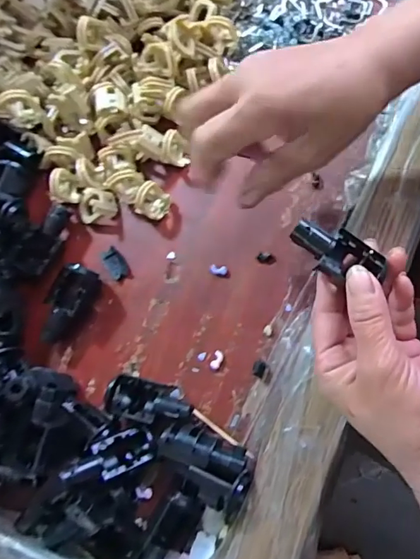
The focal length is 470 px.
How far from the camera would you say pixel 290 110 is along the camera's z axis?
231 mm

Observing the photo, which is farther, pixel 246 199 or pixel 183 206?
pixel 183 206

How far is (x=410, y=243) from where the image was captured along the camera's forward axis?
11.60 inches

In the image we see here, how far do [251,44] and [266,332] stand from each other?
0.723 feet

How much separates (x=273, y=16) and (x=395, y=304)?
0.249 meters

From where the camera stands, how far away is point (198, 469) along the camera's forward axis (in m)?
0.279

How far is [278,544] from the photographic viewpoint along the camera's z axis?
26.6cm

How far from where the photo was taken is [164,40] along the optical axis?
370 millimetres

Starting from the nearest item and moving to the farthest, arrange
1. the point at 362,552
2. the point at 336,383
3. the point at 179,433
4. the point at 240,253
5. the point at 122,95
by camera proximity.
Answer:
the point at 336,383 < the point at 179,433 < the point at 240,253 < the point at 122,95 < the point at 362,552

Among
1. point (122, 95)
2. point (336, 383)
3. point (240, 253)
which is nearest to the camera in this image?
point (336, 383)

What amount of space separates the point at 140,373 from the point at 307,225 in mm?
164

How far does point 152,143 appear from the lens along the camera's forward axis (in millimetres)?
355

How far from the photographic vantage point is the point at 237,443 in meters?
0.300

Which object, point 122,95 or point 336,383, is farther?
point 122,95

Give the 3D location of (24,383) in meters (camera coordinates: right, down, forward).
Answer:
(-0.099, 0.060, 0.297)

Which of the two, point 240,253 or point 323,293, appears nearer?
point 323,293

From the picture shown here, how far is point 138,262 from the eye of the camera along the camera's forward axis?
357mm

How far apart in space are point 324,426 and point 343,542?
0.774m

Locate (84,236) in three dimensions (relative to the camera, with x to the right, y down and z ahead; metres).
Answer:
(-0.084, -0.031, 0.374)

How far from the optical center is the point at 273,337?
0.313 metres

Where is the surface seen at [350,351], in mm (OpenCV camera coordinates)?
(77, 39, 241)

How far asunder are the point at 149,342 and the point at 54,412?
0.071 meters
